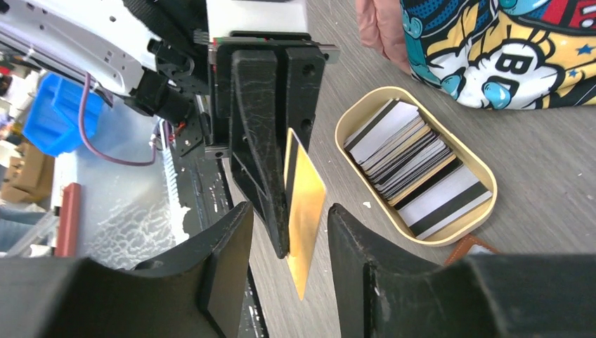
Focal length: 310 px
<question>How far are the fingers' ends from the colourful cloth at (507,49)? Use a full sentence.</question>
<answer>The Euclidean distance from the gripper fingertips to the colourful cloth at (507,49) is 0.309 m.</answer>
